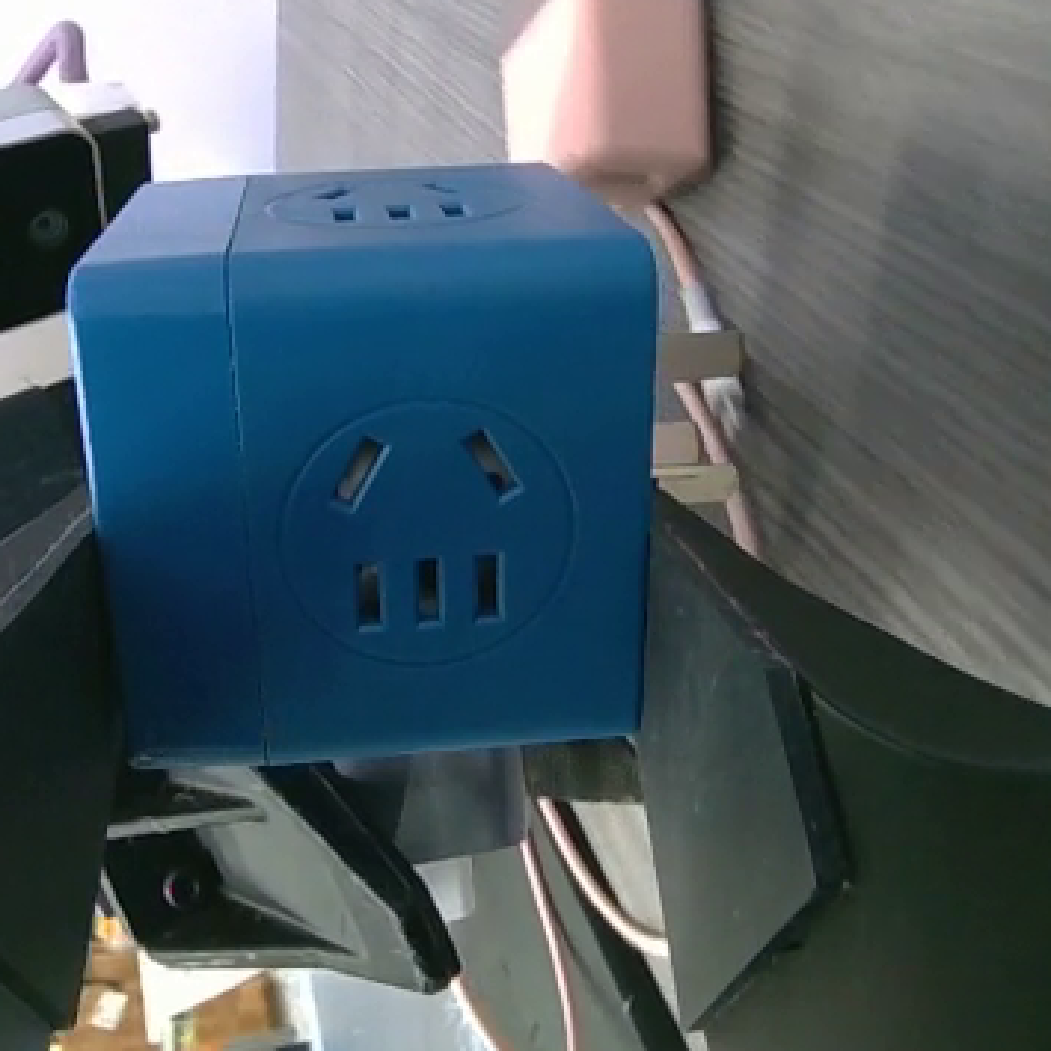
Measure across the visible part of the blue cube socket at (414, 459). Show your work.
True span ≈ 5.7 cm
Opposite edges: (89, 483), (649, 443)
Span in pixels = √((649 − 89)² + (483 − 443)²) = 561 px
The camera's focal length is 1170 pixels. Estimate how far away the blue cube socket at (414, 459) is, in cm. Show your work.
Distance = focal length × true span ÷ span in pixels = 1170 × 5.7 ÷ 561 = 11.9 cm
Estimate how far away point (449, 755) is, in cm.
15.8
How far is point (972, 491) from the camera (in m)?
0.151
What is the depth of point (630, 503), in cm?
12.0
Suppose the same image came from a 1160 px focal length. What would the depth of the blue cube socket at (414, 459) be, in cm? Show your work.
Distance = focal length × true span ÷ span in pixels = 1160 × 5.7 ÷ 561 = 11.8 cm
